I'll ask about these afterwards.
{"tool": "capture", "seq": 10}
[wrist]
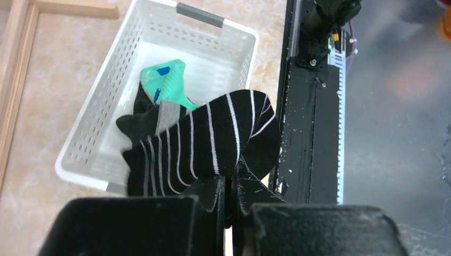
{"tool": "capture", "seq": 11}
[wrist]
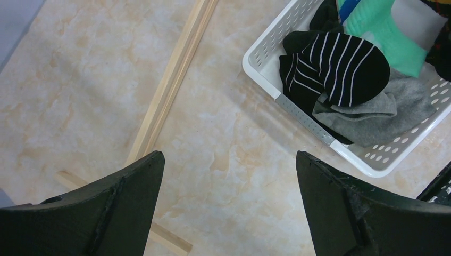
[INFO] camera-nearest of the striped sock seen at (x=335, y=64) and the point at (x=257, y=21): The striped sock seen at (x=335, y=64)
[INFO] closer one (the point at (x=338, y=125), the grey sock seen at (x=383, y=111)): The grey sock seen at (x=383, y=111)
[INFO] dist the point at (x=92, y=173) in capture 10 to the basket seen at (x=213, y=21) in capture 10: 0.302 m
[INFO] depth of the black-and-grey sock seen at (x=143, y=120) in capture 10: 0.302 m
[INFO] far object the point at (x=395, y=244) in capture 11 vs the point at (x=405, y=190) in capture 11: The point at (x=405, y=190) in capture 11
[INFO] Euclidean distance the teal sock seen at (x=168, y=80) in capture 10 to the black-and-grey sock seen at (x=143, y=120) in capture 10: 0.074 m
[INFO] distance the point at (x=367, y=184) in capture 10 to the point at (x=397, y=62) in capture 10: 0.318 m
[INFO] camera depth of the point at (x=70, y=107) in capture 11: 0.422 m
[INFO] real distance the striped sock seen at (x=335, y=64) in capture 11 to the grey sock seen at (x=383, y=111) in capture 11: 0.074 m
